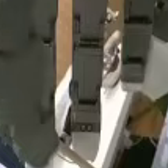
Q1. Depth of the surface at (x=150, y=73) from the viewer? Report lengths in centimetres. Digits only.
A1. 67.0

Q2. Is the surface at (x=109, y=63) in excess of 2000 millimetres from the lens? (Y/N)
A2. N

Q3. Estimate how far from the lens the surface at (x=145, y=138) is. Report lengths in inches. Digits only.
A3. 35.9

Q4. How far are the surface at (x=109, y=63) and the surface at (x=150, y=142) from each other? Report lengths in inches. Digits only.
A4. 13.5

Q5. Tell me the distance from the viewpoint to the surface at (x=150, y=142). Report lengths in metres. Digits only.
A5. 0.883

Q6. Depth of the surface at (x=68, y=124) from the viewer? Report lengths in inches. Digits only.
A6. 35.6

